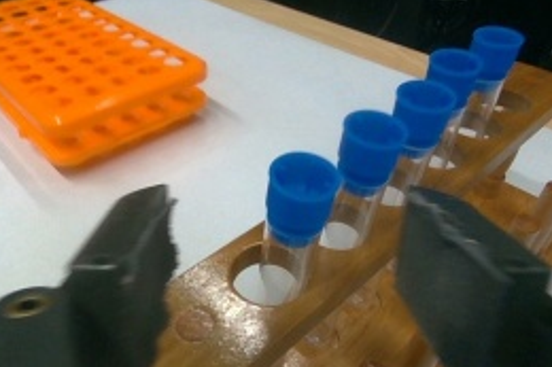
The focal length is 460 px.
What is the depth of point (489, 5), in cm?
183.7
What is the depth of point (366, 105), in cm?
37.4
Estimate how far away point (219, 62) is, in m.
0.441
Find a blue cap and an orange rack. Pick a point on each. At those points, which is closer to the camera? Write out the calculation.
Blue cap: at (304, 177), depth ≈ 10.8 cm
Orange rack: at (92, 83), depth ≈ 31.1 cm
Depths: 10.8 < 31.1
Answer: blue cap
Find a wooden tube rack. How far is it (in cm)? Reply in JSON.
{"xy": [228, 336], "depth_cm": 11.8}
